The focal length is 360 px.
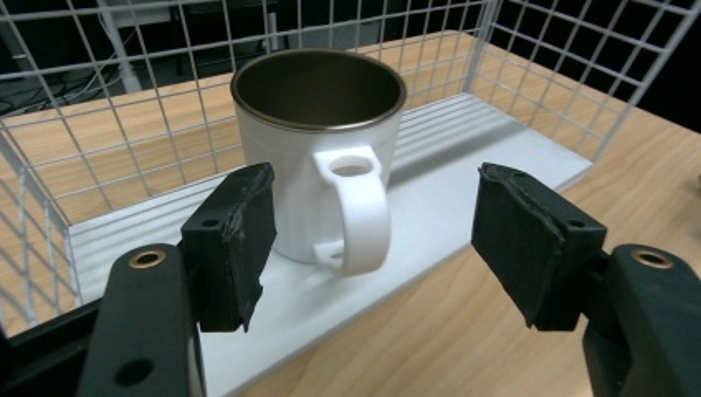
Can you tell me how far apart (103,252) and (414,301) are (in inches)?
7.71

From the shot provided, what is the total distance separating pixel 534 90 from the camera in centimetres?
46.5

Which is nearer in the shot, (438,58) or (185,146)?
(185,146)

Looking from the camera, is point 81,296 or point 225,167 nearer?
point 81,296

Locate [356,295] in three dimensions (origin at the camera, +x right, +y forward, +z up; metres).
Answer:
(0.003, 0.212, -0.057)

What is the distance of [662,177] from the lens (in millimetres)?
343

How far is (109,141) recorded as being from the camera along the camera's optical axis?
0.320m

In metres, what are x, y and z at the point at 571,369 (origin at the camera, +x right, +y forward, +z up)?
(0.123, 0.199, -0.096)

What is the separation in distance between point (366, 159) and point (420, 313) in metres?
0.112

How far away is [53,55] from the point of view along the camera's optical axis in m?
1.669

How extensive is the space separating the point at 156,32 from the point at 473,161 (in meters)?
2.122

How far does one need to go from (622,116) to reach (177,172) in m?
0.371

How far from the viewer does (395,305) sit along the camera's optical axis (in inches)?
8.73

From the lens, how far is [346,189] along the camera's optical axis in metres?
0.146

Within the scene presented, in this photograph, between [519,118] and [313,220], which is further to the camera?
[519,118]

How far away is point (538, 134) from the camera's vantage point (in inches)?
14.10

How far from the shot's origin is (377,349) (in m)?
0.200

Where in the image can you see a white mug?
(319,156)
